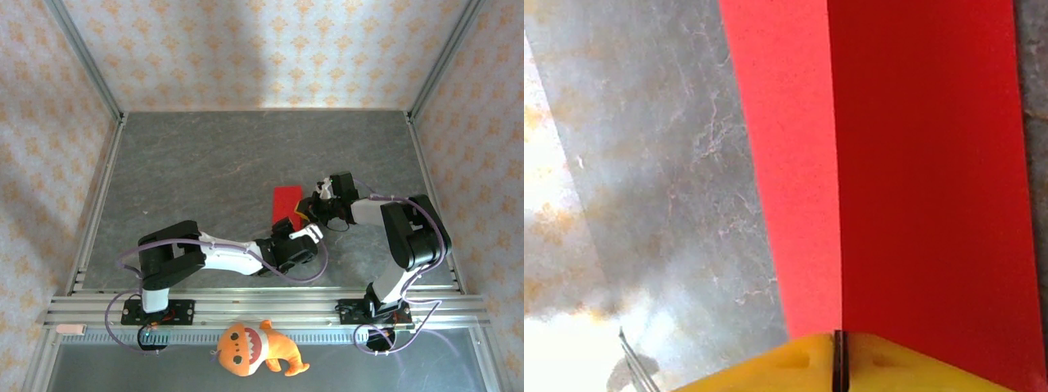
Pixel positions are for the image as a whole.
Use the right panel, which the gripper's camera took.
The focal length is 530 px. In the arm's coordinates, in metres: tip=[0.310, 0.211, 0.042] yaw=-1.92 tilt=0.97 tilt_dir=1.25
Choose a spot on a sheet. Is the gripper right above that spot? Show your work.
Sheet: at (919, 83)
Where the gripper would land: (947, 302)
Offset right in the image ≈ 0.001 m
Offset up in the image ≈ 0.048 m
Image right, in the arm's axes = (cos(yaw), sin(yaw)) = (cos(-1.92), sin(-1.92)) = (-0.342, -0.940)
Image up, in the arm's axes = (-sin(yaw), cos(yaw)) = (0.940, -0.342)
Move = offset right × image right + offset up × image up = 0.001 × (-0.342, -0.940) + 0.048 × (0.940, -0.342) = (0.045, -0.017) m
New position = tip + move = (0.310, 0.211) + (0.045, -0.017) = (0.355, 0.194) m
Distance to move = √(0.045² + (-0.017)²) = 0.048 m
Lined up (within 0.02 m)? 0.048 ≥ 0.02, so no
